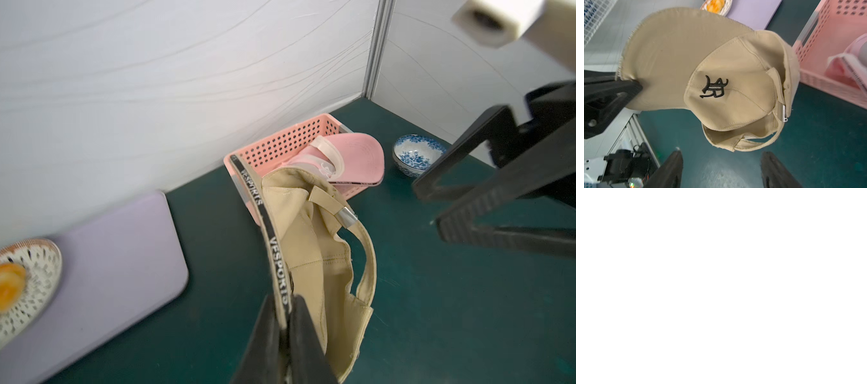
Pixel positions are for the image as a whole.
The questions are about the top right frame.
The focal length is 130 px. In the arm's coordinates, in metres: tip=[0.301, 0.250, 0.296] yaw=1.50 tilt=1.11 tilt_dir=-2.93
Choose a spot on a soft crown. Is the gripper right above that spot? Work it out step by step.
Soft crown: pixel (734, 94)
Spot straight below the gripper: (781, 171)
Error right in the picture ≈ -0.019 m
Error up in the picture ≈ 0.092 m
Picture right, in the arm's axes = (cos(yaw), sin(yaw)) = (cos(1.50), sin(1.50)) = (0.071, 0.997)
Picture up, in the arm's axes = (-sin(yaw), cos(yaw)) = (-0.997, 0.071)
Move = error right × picture right + error up × picture up = -0.019 × (0.071, 0.997) + 0.092 × (-0.997, 0.071) = (-0.093, -0.012) m
Goal = tip + move = (0.301, 0.250) + (-0.093, -0.012) = (0.208, 0.238) m
Length of the move = √((-0.093)² + (-0.012)²) = 0.094 m
Lined up (within 0.02 m)? 0.094 ≥ 0.02, so no
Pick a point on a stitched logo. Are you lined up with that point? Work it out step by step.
Stitched logo: pixel (714, 89)
Spot straight below the gripper: (781, 171)
Error right in the picture ≈ -0.038 m
Error up in the picture ≈ 0.091 m
Picture right, in the arm's axes = (cos(yaw), sin(yaw)) = (cos(1.50), sin(1.50)) = (0.071, 0.997)
Picture up, in the arm's axes = (-sin(yaw), cos(yaw)) = (-0.997, 0.071)
Move = error right × picture right + error up × picture up = -0.038 × (0.071, 0.997) + 0.091 × (-0.997, 0.071) = (-0.093, -0.031) m
Goal = tip + move = (0.301, 0.250) + (-0.093, -0.031) = (0.208, 0.219) m
Length of the move = √((-0.093)² + (-0.031)²) = 0.098 m
Lined up (within 0.02 m)? 0.098 ≥ 0.02, so no
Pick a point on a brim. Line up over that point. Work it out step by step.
Brim: pixel (667, 53)
Spot straight below the gripper: (781, 171)
Error right in the picture ≈ -0.053 m
Error up in the picture ≈ 0.099 m
Picture right, in the arm's axes = (cos(yaw), sin(yaw)) = (cos(1.50), sin(1.50)) = (0.071, 0.997)
Picture up, in the arm's axes = (-sin(yaw), cos(yaw)) = (-0.997, 0.071)
Move = error right × picture right + error up × picture up = -0.053 × (0.071, 0.997) + 0.099 × (-0.997, 0.071) = (-0.102, -0.046) m
Goal = tip + move = (0.301, 0.250) + (-0.102, -0.046) = (0.199, 0.204) m
Length of the move = √((-0.102)² + (-0.046)²) = 0.112 m
Lined up before the move (within 0.02 m)? 0.112 ≥ 0.02, so no
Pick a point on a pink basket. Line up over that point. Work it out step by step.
Pink basket: pixel (855, 8)
Spot straight below the gripper: (781, 171)
Error right in the picture ≈ 0.244 m
Error up in the picture ≈ 0.305 m
Picture right, in the arm's axes = (cos(yaw), sin(yaw)) = (cos(1.50), sin(1.50)) = (0.071, 0.997)
Picture up, in the arm's axes = (-sin(yaw), cos(yaw)) = (-0.997, 0.071)
Move = error right × picture right + error up × picture up = 0.244 × (0.071, 0.997) + 0.305 × (-0.997, 0.071) = (-0.287, 0.265) m
Goal = tip + move = (0.301, 0.250) + (-0.287, 0.265) = (0.014, 0.515) m
Length of the move = √((-0.287)² + 0.265²) = 0.391 m
Lined up before the move (within 0.02 m)? 0.391 ≥ 0.02, so no
